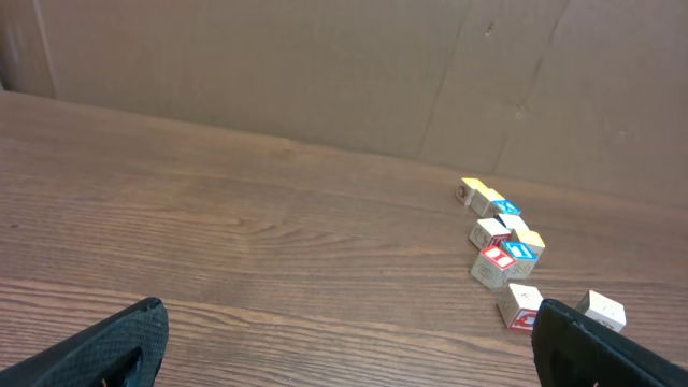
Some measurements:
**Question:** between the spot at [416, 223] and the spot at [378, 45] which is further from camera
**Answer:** the spot at [378, 45]

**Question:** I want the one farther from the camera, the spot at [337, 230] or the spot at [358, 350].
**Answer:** the spot at [337, 230]

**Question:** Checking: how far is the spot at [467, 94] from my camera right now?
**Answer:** 574 millimeters

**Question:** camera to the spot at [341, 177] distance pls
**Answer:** 521 millimeters

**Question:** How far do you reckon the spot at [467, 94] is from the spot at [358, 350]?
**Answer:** 456 millimeters

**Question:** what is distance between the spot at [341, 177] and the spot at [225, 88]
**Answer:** 253 millimeters

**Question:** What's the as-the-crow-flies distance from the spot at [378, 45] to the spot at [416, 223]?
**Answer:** 284 millimeters

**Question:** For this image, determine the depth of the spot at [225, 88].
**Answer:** 579 millimeters

